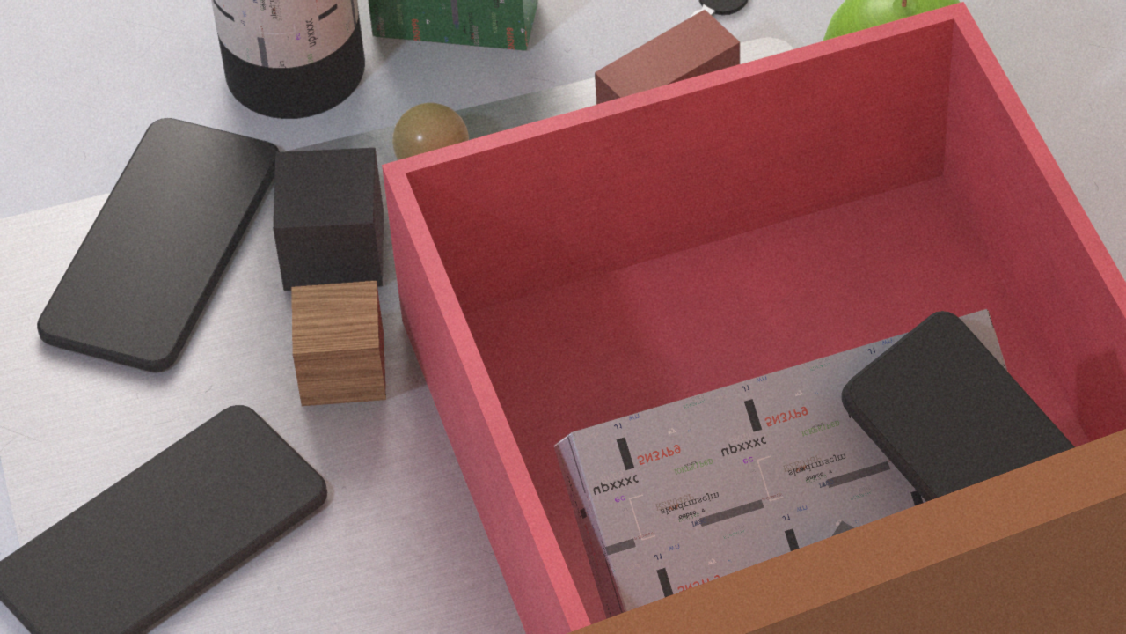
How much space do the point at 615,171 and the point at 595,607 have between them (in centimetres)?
22.0

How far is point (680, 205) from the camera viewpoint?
169.8cm

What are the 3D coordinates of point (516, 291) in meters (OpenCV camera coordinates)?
(-0.023, -0.013, 1.707)

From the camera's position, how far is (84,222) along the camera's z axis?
1.760 meters

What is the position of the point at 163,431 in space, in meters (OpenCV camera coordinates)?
(-0.198, 0.057, 1.672)

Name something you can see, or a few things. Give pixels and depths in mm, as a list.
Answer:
- block [338,343]: 1648 mm
- phone [159,245]: 1737 mm

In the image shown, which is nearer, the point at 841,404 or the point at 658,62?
the point at 841,404

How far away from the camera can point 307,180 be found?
1703mm

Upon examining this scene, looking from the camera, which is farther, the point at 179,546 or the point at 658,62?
the point at 658,62

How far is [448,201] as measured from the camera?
1637 millimetres

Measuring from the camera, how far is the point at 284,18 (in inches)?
68.51

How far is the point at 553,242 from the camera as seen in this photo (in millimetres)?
1687

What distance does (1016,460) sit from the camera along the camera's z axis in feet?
4.910

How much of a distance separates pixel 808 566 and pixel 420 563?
0.682 m

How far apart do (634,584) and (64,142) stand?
475 millimetres

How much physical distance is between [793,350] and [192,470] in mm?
303

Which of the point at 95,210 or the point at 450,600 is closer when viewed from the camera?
the point at 450,600

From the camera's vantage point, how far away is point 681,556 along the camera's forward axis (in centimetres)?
149.6
